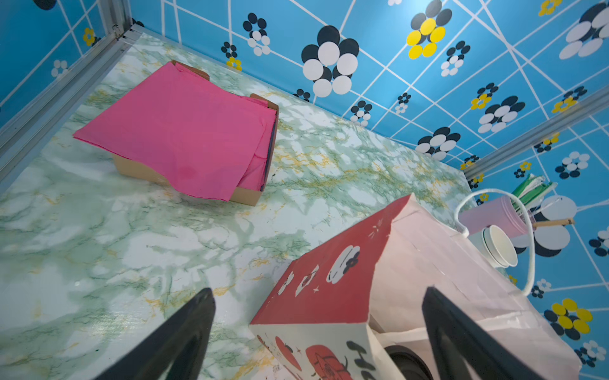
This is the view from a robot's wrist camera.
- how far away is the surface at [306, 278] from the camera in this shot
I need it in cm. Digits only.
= 23.9
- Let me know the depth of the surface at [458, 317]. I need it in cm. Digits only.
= 7.5
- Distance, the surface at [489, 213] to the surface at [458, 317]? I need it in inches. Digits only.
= 26.6
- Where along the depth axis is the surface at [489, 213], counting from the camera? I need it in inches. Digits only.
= 23.4
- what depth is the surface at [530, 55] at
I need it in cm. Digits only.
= 54.5
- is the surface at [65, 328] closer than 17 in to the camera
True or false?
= true
